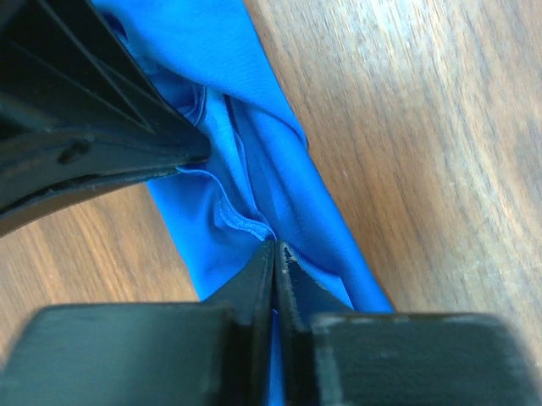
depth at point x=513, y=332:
13.2 cm
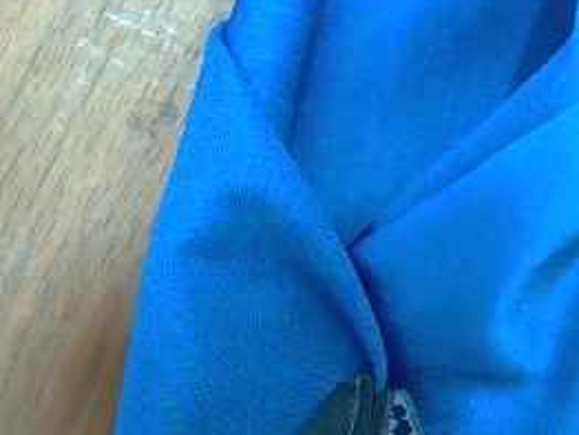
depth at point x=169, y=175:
14.7 cm
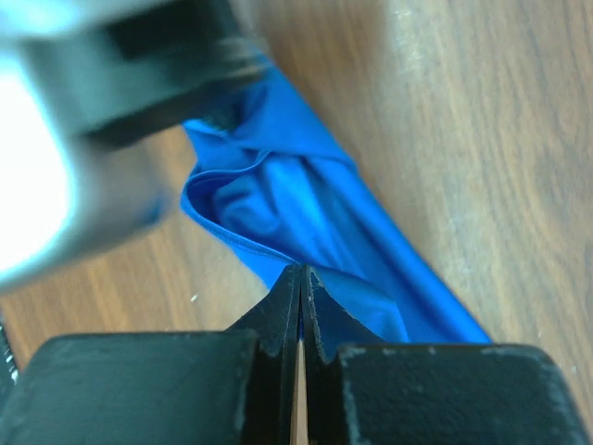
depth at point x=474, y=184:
18.4 cm
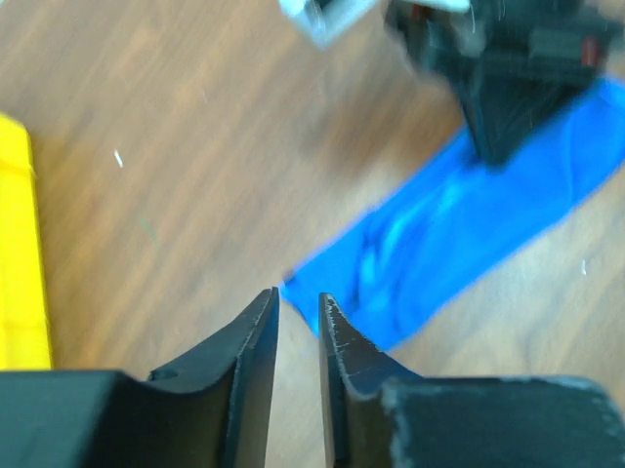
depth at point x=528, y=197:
24.7 cm
